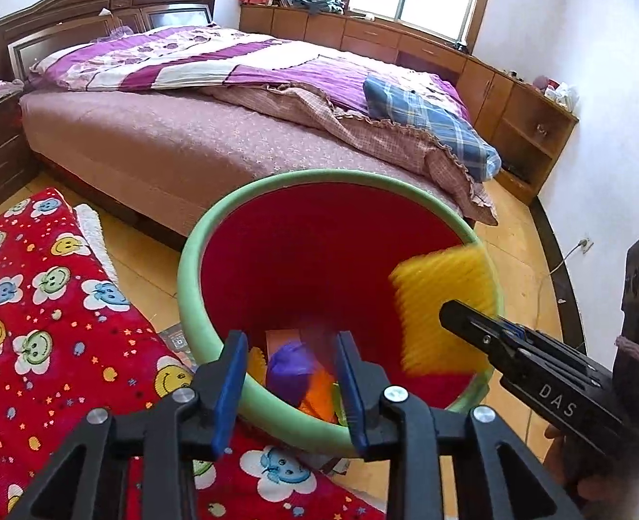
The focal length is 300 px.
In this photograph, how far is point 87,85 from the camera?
2.455 feet

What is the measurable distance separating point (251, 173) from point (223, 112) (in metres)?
0.26

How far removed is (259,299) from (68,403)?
23.2 centimetres

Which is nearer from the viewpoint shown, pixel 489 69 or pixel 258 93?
pixel 258 93

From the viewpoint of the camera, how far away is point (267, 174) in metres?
0.55

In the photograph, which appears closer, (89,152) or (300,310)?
(300,310)

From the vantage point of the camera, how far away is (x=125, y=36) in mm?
1134

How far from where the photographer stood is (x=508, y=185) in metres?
1.88

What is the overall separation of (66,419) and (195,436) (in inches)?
4.86

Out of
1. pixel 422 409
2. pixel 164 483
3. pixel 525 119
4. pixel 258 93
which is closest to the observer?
pixel 164 483

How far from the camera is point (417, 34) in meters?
2.17

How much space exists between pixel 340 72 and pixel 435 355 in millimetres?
1132

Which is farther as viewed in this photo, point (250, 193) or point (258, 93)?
point (258, 93)

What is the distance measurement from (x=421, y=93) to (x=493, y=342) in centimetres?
126.7

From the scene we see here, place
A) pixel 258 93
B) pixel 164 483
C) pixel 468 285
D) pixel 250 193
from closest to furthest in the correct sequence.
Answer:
pixel 164 483, pixel 468 285, pixel 250 193, pixel 258 93

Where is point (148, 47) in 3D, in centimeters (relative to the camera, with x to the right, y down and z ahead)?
(-88.6, -115.5, 110.5)

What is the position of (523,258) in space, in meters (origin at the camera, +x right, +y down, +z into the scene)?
(1.112, -0.009, 1.345)

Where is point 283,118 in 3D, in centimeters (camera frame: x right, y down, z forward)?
(-8.2, -33.9, 65.7)

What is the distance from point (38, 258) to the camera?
0.16m

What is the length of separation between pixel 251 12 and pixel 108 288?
3359 mm

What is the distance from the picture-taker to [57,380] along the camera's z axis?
0.12 meters

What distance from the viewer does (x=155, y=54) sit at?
1035 millimetres

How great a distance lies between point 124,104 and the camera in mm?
660
